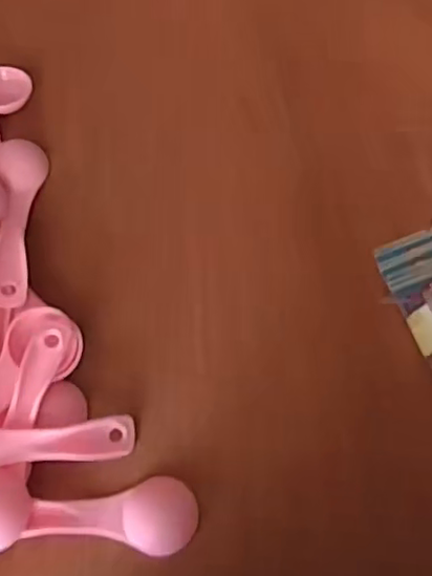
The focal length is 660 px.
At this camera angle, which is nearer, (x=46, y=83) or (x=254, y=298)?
(x=254, y=298)

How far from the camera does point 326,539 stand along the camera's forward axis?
347 mm

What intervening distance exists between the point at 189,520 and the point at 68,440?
74 millimetres

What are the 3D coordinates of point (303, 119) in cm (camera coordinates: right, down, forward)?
(5.6, -10.8, 41.8)

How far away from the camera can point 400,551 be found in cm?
34.6

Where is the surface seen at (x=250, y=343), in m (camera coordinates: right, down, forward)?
(0.019, 0.030, 0.371)

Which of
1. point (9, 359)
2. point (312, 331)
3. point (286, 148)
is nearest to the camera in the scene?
point (9, 359)

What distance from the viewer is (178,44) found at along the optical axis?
440mm

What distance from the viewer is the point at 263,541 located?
34.5cm

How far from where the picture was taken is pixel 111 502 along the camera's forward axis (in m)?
0.344

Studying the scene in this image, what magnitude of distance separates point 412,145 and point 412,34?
85 mm

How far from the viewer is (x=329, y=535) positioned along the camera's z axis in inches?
13.68

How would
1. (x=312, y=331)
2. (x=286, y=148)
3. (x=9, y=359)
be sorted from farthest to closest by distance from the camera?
(x=286, y=148) > (x=312, y=331) > (x=9, y=359)

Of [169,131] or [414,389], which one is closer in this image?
[414,389]

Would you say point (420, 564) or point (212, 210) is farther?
point (212, 210)

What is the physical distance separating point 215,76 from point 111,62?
0.071 metres

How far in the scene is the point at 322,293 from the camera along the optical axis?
381 mm

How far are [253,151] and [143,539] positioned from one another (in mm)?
231

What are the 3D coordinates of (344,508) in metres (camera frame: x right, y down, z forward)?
(0.067, 0.113, 0.351)

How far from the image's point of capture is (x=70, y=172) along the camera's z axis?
403mm

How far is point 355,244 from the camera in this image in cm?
38.8

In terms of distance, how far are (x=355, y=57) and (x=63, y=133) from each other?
19.6cm

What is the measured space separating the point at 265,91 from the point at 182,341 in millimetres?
174
